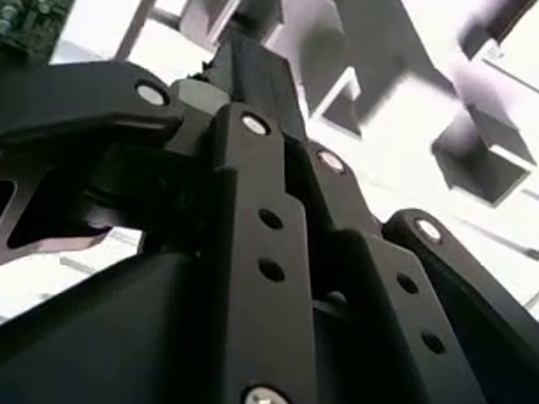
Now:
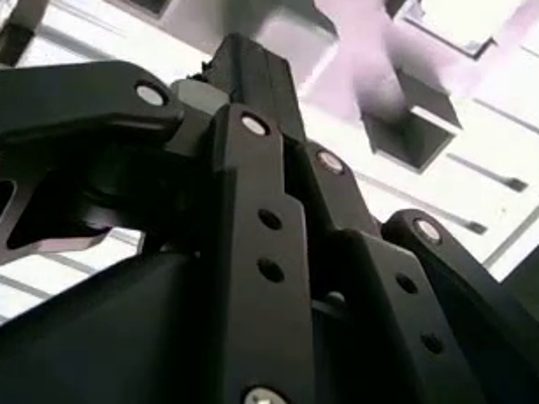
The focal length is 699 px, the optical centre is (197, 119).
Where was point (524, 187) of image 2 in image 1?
out of view
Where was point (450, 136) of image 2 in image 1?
[525, 172]
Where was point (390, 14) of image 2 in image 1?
[468, 55]
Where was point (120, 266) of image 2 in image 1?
on the gripper
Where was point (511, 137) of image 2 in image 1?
out of view
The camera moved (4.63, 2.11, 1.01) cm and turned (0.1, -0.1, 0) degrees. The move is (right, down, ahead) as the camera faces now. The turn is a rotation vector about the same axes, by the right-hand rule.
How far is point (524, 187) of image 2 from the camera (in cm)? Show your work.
Same point in image 1: out of view, so can't triangulate
Estimated depth ≈ 43.9 cm
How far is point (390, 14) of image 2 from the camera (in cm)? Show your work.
Same point in image 1: (468, 55)
Lens distortion: small
Corrected for the turn = (468, 55) rotated by (-0.1, 0.1, 0) degrees = (469, 56)
Disparity in x = 469 − 390 = 79 px
Pixels from centre = 469 − 197 = 272 px
Depth = (focal length × move right − pixels from centre × move ahead) / disparity = (699 × 4.63 − 272 × 1.01) / 79 = (3236.37 − 274.72) / 79 = 2961.65 / 79 = 37.5 cm
